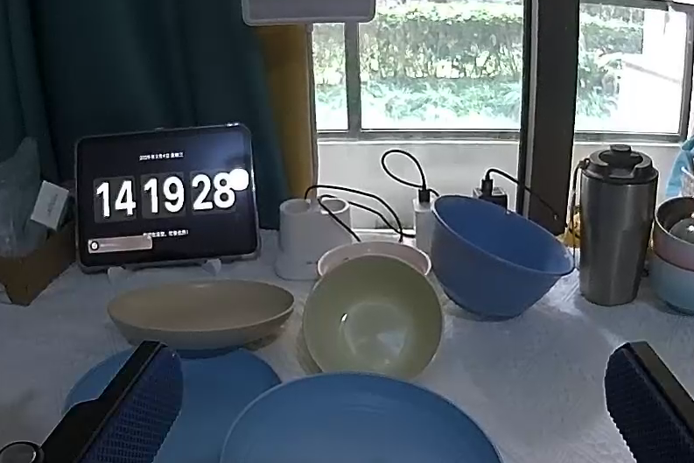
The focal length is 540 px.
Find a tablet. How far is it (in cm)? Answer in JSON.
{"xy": [166, 197], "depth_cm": 66.5}
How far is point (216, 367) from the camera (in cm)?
45.3
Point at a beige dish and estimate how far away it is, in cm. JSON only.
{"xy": [199, 312], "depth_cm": 56.5}
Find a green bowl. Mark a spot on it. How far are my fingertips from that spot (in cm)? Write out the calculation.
Where the fingertips would meet: pixel (396, 337), depth ~ 12.9 cm
Green bowl: pixel (370, 315), depth ~ 50.1 cm
Forward = object depth - fingertip depth = 50.1 - 12.9 = 37.2 cm
Right of the fingertips ~ -2.1 cm
Down from the fingertips ~ 8.4 cm
Total distance = sqrt(forward**2 + right**2 + down**2) = sqrt(37.2**2 + (-2.1)**2 + 8.4**2) = 38.2 cm
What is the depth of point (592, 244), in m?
0.567
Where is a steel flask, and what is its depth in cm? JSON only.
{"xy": [617, 237], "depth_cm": 54.5}
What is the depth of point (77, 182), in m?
0.630
